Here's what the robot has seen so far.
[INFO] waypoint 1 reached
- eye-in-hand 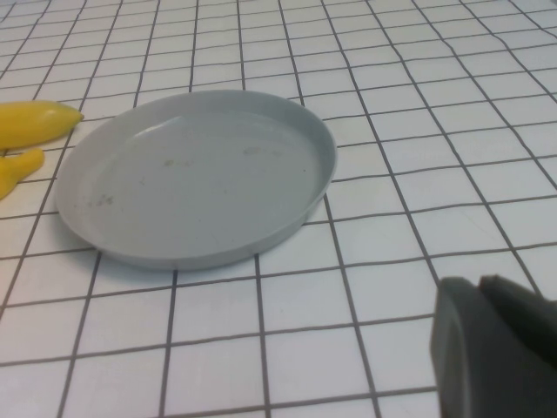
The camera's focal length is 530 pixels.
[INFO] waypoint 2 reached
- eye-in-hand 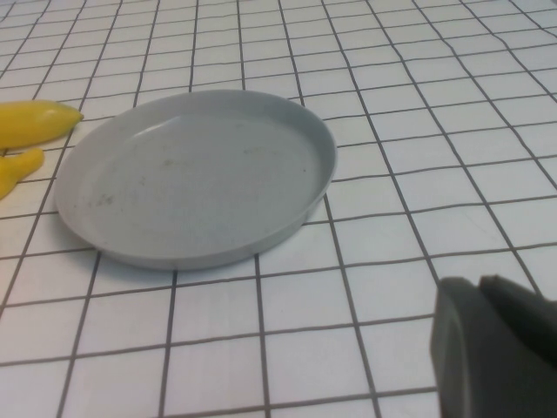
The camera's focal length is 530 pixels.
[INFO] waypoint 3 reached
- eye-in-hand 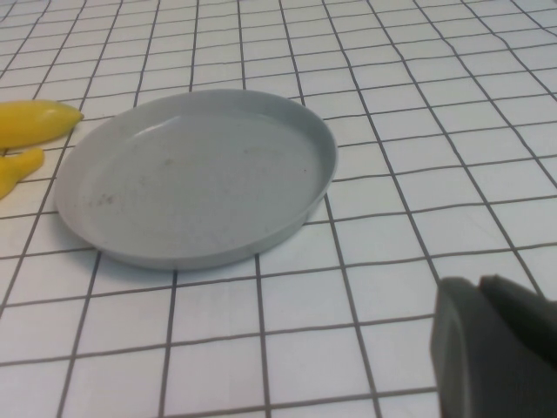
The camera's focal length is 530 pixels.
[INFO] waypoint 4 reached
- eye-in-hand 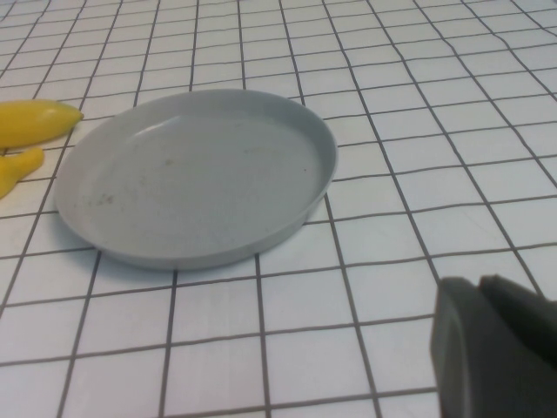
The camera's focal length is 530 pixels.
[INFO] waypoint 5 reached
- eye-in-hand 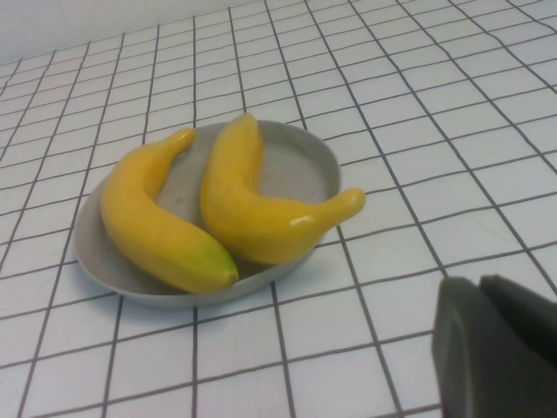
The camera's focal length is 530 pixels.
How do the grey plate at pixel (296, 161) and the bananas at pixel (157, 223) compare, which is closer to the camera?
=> The bananas
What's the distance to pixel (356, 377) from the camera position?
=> 26.0 cm
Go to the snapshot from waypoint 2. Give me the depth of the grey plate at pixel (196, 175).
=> 37.1 cm
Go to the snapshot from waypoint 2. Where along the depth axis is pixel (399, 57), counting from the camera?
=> 49.3 cm
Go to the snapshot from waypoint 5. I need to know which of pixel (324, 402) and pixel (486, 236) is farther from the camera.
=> Pixel (486, 236)
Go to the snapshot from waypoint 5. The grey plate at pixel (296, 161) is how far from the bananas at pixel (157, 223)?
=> 13.1 cm
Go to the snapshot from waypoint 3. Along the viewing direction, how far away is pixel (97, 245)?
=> 30.7 cm
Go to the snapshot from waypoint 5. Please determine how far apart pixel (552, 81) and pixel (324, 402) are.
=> 33.1 cm
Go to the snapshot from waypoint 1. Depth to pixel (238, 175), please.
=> 36.7 cm
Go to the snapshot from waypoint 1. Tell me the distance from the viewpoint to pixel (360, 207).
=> 33.9 cm
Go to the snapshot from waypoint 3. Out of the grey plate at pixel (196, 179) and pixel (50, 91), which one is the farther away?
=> Pixel (50, 91)
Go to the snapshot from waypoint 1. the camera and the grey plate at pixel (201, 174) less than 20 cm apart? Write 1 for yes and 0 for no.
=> 0
